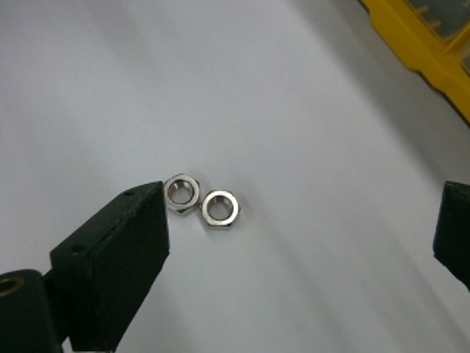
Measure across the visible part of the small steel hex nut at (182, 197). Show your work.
Physical span ~ 2.3 cm
Edge pixels: (182, 174), (182, 214)
Span in the image = 214 - 174 = 40 px
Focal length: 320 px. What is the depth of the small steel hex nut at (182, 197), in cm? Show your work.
Distance from the camera = focal length * physical span / span in the image = 320 * 2.3 / 40 = 18.4 cm
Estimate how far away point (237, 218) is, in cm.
19.0
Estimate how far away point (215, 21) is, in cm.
23.8
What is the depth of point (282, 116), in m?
0.218
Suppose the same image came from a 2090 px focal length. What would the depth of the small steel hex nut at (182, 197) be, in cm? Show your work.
Distance from the camera = focal length * physical span / span in the image = 2090 * 2.3 / 40 = 120.2 cm
